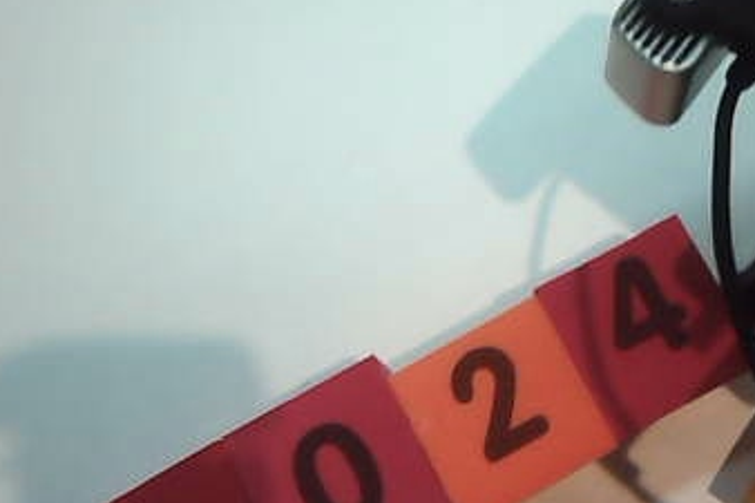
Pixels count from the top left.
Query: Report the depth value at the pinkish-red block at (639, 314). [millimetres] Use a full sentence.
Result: The pinkish-red block at (639, 314) appears at a camera distance of 304 millimetres.
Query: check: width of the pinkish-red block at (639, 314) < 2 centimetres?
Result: no
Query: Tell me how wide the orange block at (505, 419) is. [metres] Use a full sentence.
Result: The true width of the orange block at (505, 419) is 0.050 metres.
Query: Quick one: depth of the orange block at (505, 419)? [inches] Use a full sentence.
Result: The camera sees the orange block at (505, 419) at a depth of 11.7 inches.
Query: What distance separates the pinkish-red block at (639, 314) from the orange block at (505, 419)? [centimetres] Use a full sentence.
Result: In the real scene, the pinkish-red block at (639, 314) and the orange block at (505, 419) are separated by 5.1 centimetres, point to point.
